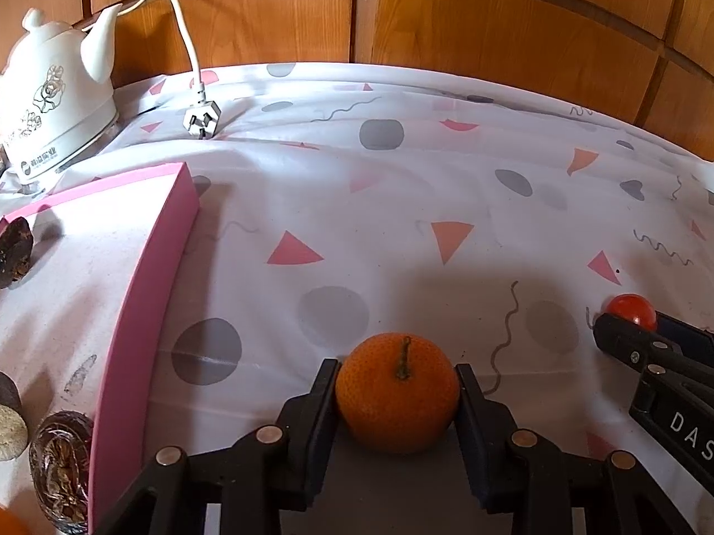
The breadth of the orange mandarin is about 3.6 centimeters.
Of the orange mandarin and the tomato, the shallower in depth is the orange mandarin.
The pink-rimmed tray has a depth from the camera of 10.4 centimeters.
